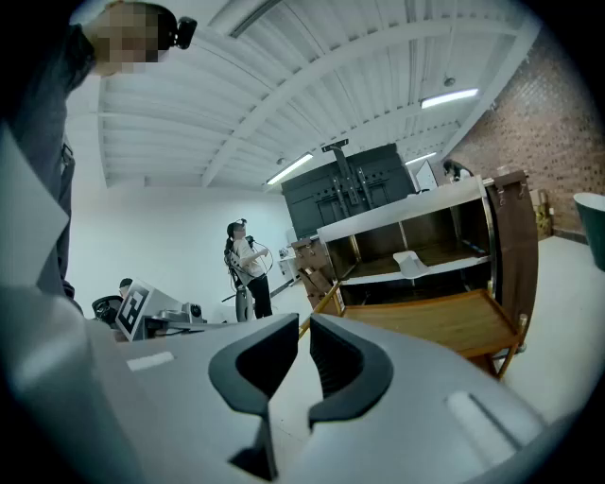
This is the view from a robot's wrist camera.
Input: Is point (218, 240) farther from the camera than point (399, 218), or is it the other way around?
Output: Point (218, 240) is the farther one.
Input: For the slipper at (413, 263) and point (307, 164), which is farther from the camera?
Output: Point (307, 164), it's more distant.
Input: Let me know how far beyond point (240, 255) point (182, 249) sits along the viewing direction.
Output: About 0.48 m.
